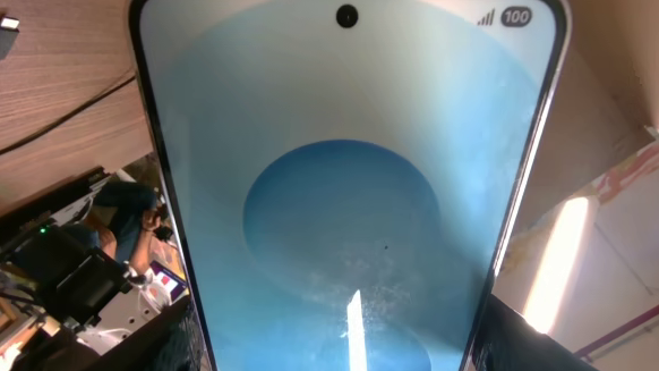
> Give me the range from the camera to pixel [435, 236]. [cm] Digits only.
8.0
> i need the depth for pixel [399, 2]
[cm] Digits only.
6.0
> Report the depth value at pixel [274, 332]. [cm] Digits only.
9.3
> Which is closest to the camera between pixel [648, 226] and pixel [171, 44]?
pixel [171, 44]
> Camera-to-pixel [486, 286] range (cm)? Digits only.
8.6
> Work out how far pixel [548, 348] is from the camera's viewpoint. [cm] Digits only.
6.4
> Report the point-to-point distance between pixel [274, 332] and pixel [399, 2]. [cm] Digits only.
7.9
